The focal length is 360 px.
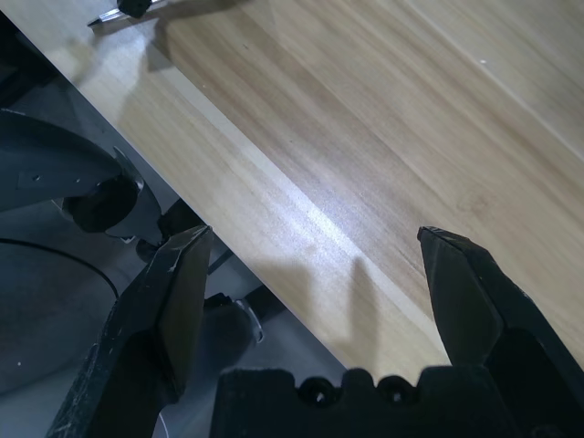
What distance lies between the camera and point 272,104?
0.221m

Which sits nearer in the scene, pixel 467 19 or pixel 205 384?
pixel 467 19

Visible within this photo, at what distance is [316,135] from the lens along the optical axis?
218 millimetres

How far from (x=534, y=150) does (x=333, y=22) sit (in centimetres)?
14.6

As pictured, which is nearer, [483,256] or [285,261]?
[483,256]

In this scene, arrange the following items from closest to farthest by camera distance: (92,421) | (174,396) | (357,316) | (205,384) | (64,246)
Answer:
(92,421), (174,396), (357,316), (205,384), (64,246)

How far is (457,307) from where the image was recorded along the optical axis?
99mm

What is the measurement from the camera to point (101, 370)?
0.068m

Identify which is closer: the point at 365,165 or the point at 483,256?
the point at 483,256

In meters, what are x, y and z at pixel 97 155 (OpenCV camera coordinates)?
(-0.222, -0.071, 0.415)

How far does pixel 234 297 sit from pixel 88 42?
61.4cm

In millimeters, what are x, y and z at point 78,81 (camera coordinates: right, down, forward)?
(-131, -84, 223)

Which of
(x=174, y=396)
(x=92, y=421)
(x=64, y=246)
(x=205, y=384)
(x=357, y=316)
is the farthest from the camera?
(x=64, y=246)

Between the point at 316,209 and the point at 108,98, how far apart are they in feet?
0.476

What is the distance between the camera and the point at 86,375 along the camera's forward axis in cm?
6.8

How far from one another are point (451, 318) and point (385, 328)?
0.105 m

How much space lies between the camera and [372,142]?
8.56 inches

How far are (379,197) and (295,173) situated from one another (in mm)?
51

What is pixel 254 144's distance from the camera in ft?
0.712

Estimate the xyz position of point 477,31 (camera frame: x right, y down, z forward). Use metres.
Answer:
(0.119, -0.117, 0.227)

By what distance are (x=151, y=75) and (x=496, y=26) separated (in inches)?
8.63

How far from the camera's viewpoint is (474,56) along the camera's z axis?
22.5cm

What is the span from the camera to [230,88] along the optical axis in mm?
223
